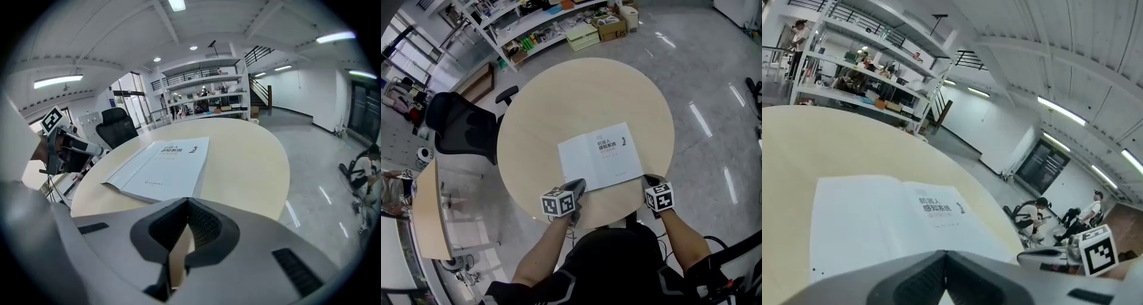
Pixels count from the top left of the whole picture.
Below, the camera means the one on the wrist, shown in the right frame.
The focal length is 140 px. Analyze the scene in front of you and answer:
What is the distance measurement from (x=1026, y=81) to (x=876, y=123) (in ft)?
13.381

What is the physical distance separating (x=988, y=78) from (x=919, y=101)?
130.21 inches

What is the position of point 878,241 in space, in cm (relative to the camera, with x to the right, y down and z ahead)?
(-10.8, 12.4, 15.5)

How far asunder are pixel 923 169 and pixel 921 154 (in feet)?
0.475

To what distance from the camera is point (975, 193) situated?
0.509 metres

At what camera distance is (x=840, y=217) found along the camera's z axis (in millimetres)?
154

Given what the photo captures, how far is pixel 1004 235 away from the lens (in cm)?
34.2

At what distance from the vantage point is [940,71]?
2.504 metres

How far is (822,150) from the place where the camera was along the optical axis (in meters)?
0.263

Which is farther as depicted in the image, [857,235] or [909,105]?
[909,105]

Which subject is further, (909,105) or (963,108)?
(963,108)

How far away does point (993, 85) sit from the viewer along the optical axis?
4725 millimetres

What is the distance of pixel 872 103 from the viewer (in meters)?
1.820

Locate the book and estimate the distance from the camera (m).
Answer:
(886, 219), 0.200 m

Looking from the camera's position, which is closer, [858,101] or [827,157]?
[827,157]

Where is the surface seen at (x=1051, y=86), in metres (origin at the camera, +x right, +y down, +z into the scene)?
(2.240, -1.623, 2.809)

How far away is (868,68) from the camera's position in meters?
1.650

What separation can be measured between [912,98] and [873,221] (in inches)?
119.49
